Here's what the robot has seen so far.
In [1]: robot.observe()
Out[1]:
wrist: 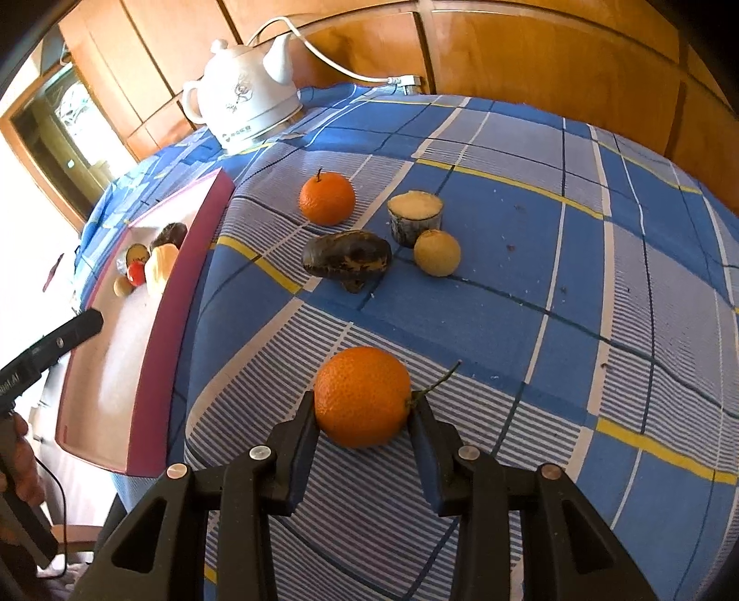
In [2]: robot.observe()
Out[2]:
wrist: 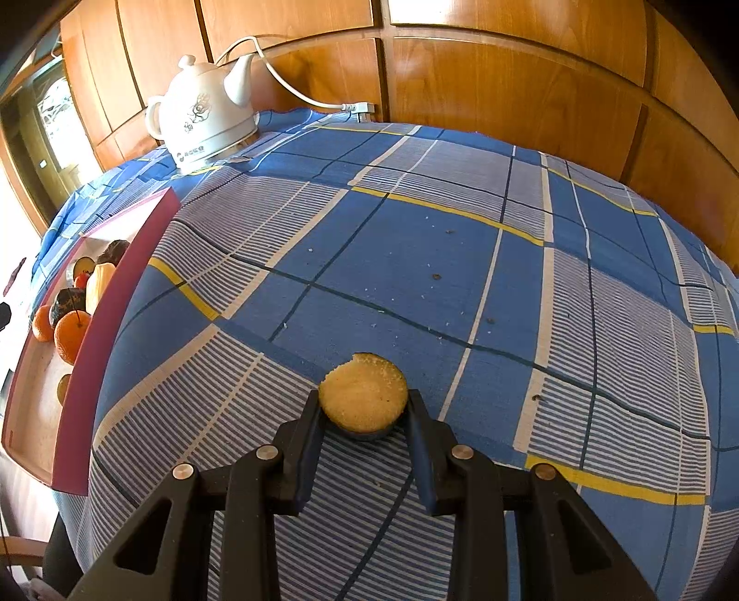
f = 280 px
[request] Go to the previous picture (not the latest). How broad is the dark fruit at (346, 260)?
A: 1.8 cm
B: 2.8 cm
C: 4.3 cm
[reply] B
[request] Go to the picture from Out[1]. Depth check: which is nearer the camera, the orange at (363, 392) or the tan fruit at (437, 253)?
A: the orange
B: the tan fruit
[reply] A
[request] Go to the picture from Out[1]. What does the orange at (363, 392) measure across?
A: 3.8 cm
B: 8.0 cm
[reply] A
